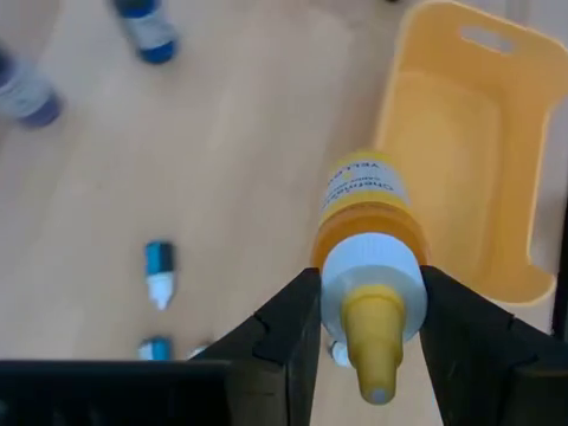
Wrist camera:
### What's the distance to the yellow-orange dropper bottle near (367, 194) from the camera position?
Maybe 0.122 m.

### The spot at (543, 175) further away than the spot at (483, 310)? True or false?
true

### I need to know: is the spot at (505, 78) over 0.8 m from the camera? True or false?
false

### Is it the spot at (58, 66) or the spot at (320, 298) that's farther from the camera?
It's the spot at (58, 66).

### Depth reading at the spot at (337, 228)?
Close to 0.111 m.

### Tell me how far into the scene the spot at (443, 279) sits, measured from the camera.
It's about 0.090 m away.

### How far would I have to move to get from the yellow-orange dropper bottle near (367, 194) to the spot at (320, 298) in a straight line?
About 0.046 m.

